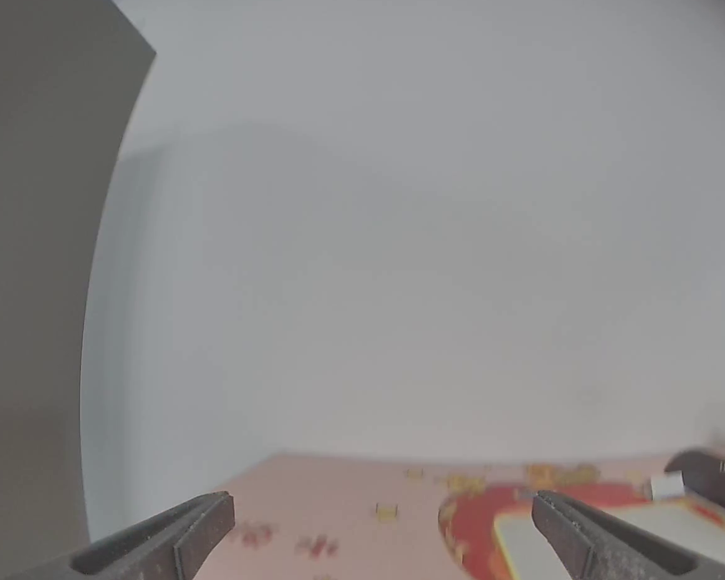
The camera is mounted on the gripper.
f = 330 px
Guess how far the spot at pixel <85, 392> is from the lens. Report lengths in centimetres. 45.4
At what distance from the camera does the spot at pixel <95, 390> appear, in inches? 18.2
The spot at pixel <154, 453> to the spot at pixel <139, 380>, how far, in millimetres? 128
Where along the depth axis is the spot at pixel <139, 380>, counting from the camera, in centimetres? 49.6
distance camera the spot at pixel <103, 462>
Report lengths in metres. 0.428
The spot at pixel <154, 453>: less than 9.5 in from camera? No.
